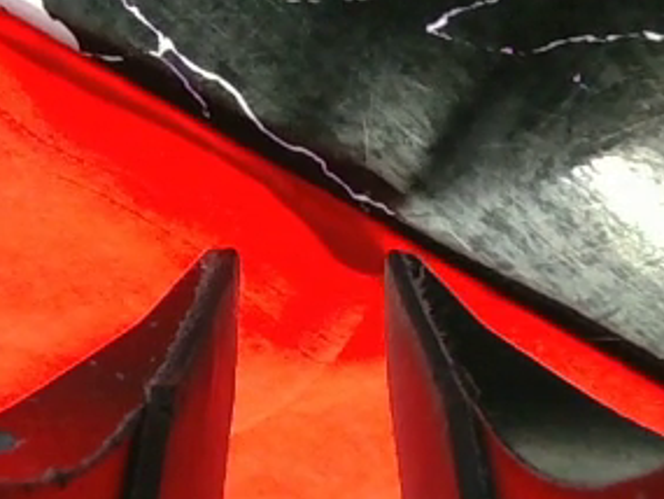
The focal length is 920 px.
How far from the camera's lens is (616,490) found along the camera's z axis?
4.5cm

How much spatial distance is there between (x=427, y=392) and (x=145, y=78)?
0.08 metres

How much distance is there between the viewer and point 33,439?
7.8cm

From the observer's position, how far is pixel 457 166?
15.0 cm

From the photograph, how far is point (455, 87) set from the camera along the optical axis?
0.14m

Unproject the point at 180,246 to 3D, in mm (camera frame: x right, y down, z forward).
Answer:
(-28, -1, 171)

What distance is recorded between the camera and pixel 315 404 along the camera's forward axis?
192mm

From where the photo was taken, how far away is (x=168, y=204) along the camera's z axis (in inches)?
6.51

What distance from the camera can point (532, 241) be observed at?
0.511 ft

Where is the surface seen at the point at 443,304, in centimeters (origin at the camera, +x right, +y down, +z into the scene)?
(1.5, 0.7, 12.2)

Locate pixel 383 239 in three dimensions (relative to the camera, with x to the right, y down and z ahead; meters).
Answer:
(0.009, -0.002, 0.162)

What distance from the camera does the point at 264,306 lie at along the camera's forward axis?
0.570 feet

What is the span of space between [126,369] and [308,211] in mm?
69

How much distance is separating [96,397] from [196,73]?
0.248 feet

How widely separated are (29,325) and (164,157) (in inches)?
2.46

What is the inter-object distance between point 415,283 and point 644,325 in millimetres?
53

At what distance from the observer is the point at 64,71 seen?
15.5 centimetres

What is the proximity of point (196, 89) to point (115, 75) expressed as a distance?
0.049ft
